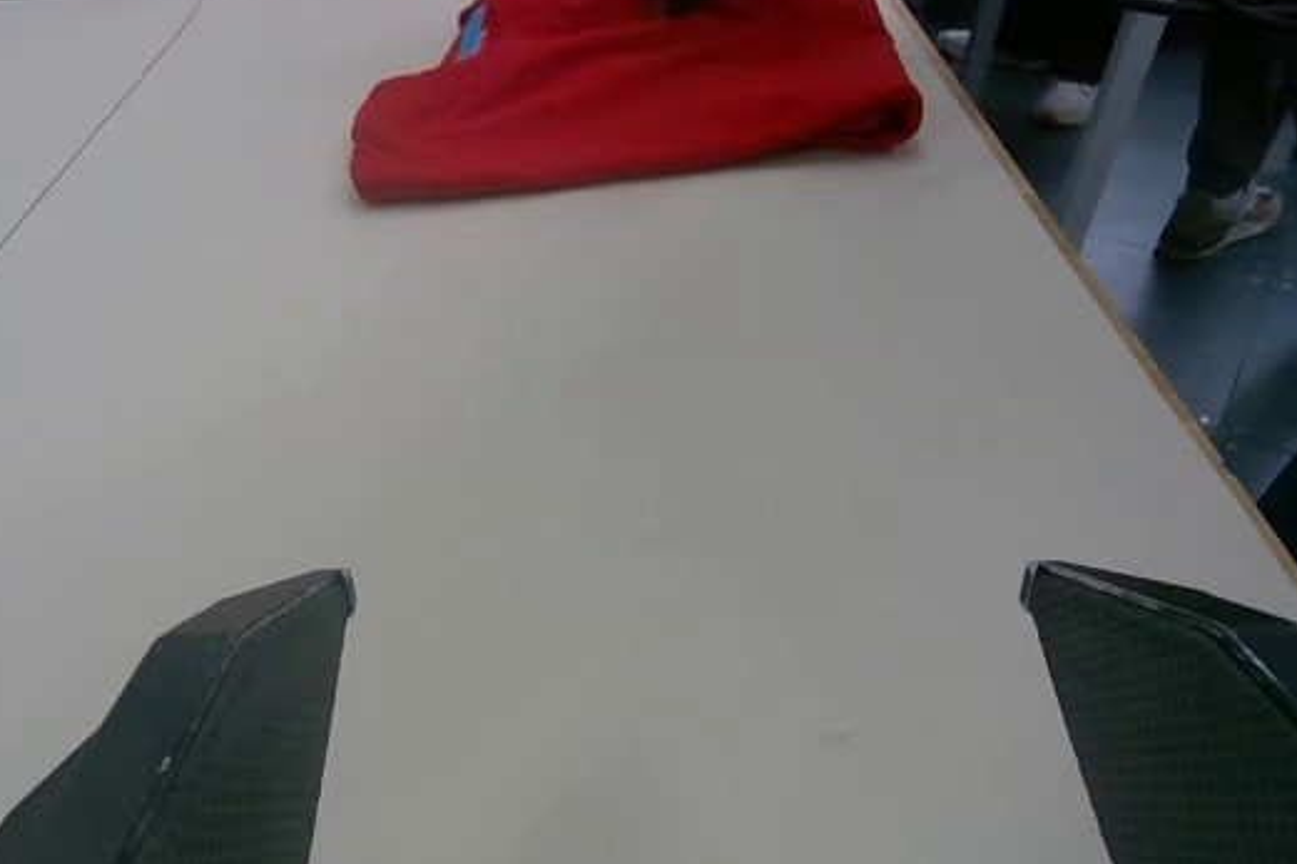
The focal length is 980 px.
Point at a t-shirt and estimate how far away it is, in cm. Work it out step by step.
Position in the image: (631, 70)
Edges: (407, 75), (882, 19)
Apparent size = √((882 − 407)² + (75 − 19)²) = 478 px
True size ≈ 21.7 cm
Depth = focal length × true size ÷ apparent size = 980 × 21.7 ÷ 478 = 44.5 cm
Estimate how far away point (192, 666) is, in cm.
7.1
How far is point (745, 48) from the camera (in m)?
0.437
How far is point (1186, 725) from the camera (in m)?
0.075
